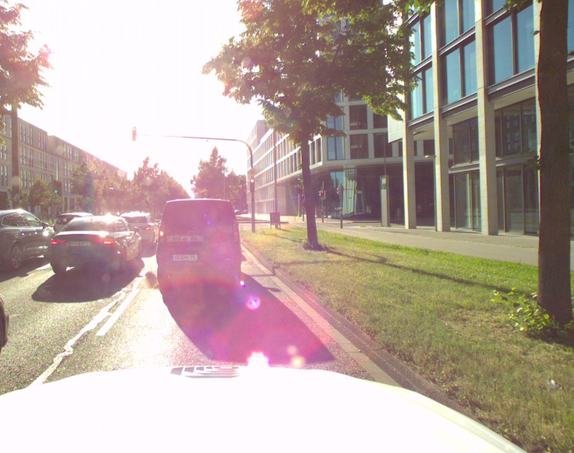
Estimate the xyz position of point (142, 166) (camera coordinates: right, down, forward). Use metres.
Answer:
(-24.28, -9.86, 66.13)

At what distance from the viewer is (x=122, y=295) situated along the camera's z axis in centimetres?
712

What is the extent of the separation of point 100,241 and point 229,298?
3.94 metres

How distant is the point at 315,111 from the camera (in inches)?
511

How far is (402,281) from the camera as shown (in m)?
8.43

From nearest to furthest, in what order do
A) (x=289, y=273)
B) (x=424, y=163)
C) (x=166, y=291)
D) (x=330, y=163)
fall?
(x=166, y=291) → (x=289, y=273) → (x=330, y=163) → (x=424, y=163)

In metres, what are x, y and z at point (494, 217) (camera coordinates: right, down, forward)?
(10.01, -0.49, 23.69)

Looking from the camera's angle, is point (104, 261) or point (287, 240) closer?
point (104, 261)

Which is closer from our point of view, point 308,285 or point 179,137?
point 308,285

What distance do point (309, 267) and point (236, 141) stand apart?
51.3ft

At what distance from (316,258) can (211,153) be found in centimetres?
5948

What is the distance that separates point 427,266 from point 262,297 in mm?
4753

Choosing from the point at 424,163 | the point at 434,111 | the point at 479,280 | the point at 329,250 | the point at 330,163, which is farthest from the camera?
the point at 424,163

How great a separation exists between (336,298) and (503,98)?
803 inches

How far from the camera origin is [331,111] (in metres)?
14.3

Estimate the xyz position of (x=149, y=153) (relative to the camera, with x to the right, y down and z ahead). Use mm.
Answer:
(-23494, -12134, 67213)

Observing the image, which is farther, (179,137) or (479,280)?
(179,137)

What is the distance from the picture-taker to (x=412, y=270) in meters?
10.00

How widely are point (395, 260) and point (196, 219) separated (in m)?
6.03

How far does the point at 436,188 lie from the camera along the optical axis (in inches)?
1094

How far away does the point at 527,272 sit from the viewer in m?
10.4

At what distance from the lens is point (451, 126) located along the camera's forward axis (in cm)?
3055

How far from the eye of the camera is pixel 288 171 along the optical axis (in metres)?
72.3
